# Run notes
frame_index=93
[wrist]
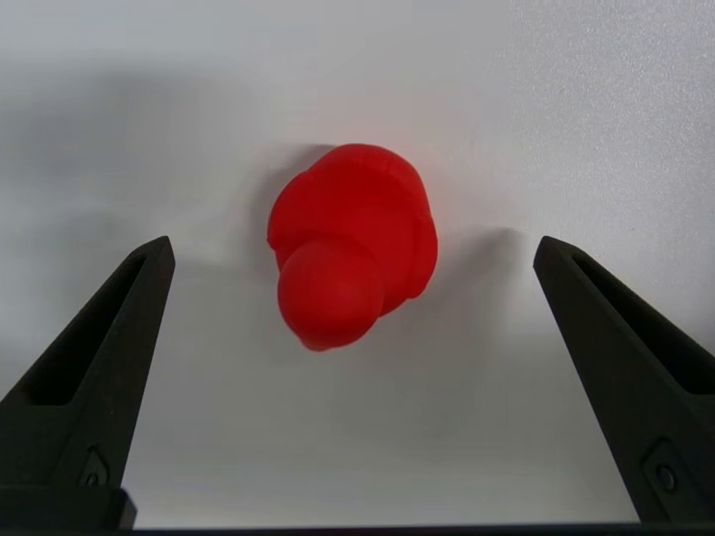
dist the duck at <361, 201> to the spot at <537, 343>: 7.6 cm
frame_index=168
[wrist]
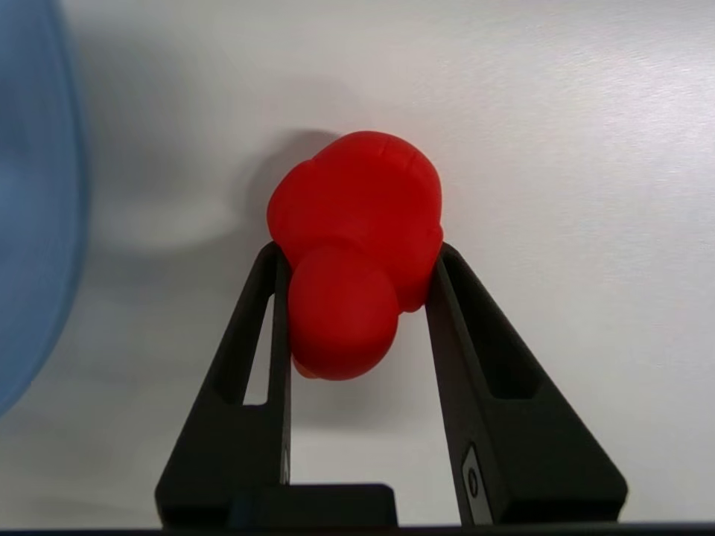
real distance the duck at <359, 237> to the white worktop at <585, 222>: 6.8 cm
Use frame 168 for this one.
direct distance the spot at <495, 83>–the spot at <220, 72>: 6.9 cm
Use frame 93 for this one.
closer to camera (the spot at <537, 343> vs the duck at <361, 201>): The duck at <361, 201>
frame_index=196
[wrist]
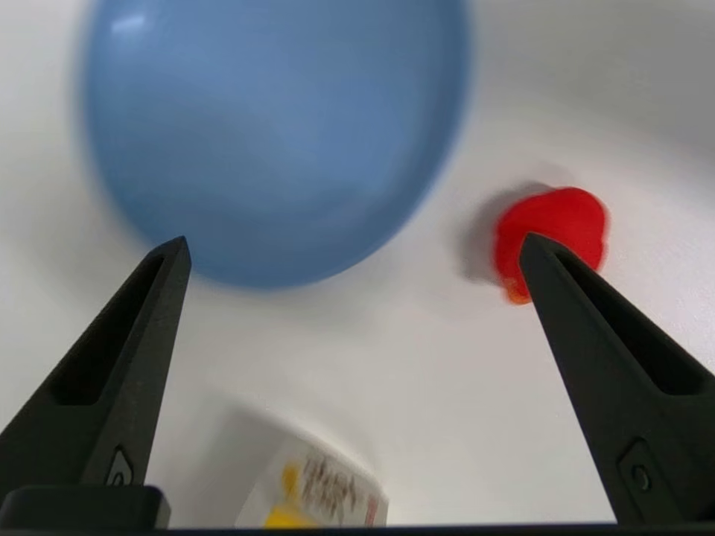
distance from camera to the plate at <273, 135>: 25.0 cm
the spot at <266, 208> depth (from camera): 25.1 cm
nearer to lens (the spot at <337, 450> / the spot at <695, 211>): The spot at <695, 211>
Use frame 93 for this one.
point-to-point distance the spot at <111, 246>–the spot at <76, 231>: 1.5 cm
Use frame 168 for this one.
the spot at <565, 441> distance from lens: 6.8 cm
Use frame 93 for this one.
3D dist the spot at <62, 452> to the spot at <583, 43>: 14.0 cm
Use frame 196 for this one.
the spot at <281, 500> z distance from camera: 20.4 cm
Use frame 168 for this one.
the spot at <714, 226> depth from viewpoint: 13.0 cm
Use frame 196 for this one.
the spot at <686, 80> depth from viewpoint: 21.4 cm
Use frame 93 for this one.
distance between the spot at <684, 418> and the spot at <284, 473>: 15.2 cm
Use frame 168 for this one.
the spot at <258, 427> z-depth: 6.9 cm
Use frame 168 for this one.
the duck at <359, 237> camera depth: 9.7 cm
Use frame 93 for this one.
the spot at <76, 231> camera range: 16.7 cm
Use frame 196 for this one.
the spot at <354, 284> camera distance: 24.8 cm
